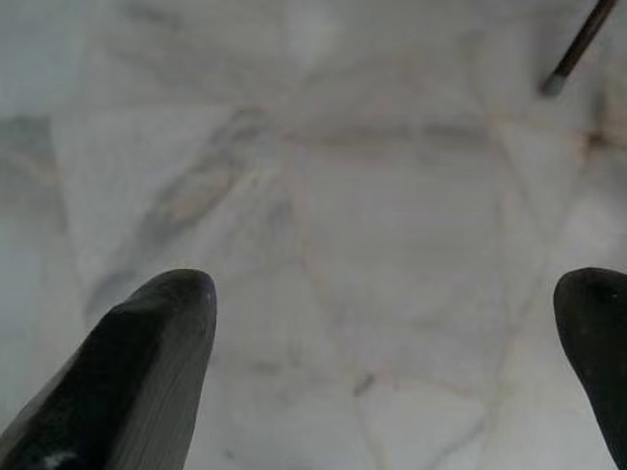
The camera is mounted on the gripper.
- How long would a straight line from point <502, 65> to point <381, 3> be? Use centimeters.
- 21.9cm
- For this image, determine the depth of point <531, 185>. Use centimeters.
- 74.9cm
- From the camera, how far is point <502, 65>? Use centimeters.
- 82.6cm
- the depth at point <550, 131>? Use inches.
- 31.0in
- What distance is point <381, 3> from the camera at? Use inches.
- 33.8in
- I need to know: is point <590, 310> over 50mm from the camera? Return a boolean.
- true
